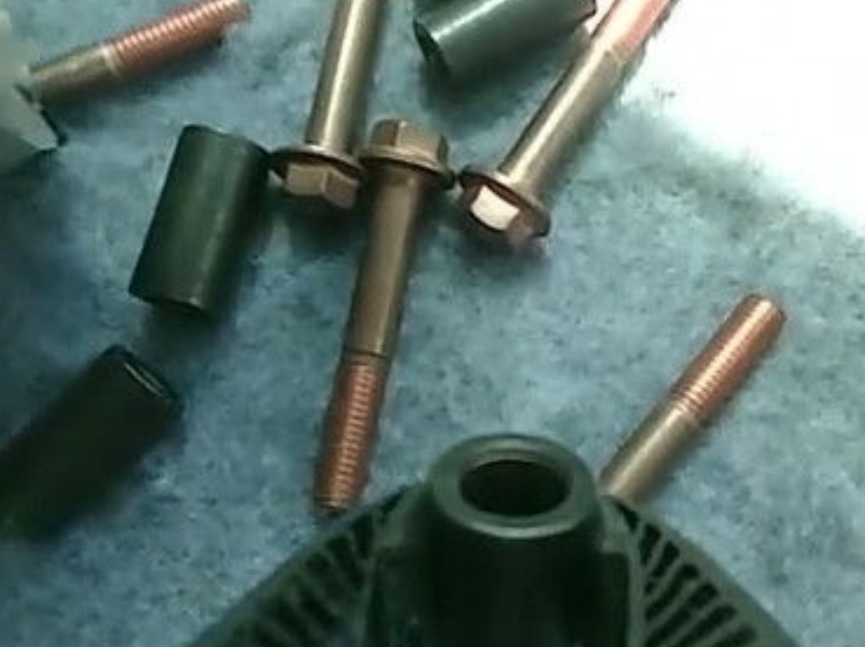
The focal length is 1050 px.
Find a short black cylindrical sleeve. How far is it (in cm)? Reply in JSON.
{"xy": [495, 631], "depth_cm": 11.5}
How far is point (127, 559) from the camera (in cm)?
19.6
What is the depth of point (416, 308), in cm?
20.7
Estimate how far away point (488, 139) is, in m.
0.216
